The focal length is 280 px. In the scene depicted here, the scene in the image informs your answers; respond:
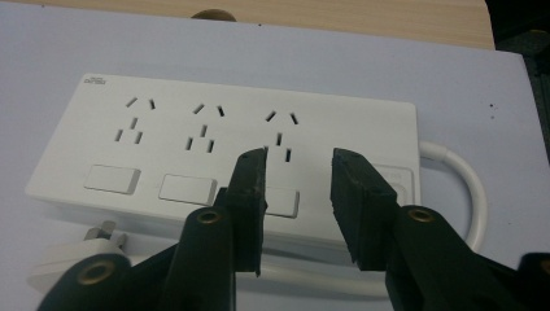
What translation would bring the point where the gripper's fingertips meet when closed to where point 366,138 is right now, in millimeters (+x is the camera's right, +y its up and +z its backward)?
(42, 16, -44)

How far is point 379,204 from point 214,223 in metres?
0.04

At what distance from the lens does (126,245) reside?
6.48 inches

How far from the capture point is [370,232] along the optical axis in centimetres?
7.5

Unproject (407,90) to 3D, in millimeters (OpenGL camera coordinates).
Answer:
(94, 46, -197)

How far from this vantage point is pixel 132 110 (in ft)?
0.56

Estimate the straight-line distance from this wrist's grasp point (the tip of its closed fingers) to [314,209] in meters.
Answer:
0.04

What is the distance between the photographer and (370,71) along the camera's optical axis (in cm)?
20.5

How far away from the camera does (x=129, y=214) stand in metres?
0.15

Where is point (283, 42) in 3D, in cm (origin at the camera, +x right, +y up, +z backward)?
(0.7, 8.9, -22.1)

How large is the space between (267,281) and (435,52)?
199 mm

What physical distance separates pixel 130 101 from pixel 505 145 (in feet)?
0.78

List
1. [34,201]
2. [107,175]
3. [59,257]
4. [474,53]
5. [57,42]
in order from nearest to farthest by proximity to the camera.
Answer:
[59,257] → [107,175] → [34,201] → [474,53] → [57,42]

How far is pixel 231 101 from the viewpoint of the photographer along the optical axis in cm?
17.1

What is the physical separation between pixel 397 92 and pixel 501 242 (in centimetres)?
10.9

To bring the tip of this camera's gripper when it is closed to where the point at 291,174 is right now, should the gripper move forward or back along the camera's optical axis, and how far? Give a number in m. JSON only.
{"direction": "forward", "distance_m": 0.038}

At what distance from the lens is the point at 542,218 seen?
0.16 m

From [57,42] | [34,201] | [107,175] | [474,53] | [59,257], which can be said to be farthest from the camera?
[57,42]

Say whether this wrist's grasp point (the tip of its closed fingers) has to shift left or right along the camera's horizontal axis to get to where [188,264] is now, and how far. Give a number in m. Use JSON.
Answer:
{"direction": "left", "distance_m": 0.026}

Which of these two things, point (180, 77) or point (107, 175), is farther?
point (180, 77)

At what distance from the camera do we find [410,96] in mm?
195

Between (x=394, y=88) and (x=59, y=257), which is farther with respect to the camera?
(x=394, y=88)

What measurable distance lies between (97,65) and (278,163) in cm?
17.5

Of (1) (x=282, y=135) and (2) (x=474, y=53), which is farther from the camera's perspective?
(2) (x=474, y=53)

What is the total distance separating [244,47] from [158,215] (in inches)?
5.64

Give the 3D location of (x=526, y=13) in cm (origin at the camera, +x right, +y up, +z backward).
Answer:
(74.8, 42.1, -83.6)

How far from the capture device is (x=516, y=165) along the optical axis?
0.562 feet
